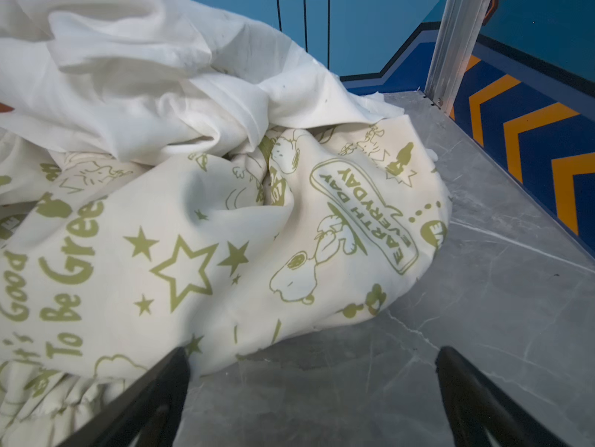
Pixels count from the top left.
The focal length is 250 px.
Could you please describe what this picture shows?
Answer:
A pile of white and cream fabric, partly printed with green cartoon dogs, stars and lettering, lies on a grey marbled surface beside blue panels, with two dark gripper fingers at the bottom edge.
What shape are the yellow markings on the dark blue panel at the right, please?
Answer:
They are shaped like angled chevrons.
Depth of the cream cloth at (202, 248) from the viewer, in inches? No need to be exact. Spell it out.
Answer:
four inches
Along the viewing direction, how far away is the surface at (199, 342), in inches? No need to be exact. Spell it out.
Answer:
four inches
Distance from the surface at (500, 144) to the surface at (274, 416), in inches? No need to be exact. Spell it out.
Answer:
sixteen inches
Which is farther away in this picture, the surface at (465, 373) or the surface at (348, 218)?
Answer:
the surface at (348, 218)
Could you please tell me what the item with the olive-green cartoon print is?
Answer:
It is a piece of cream fabric.
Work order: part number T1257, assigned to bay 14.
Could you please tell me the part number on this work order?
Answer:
Part number T1257.
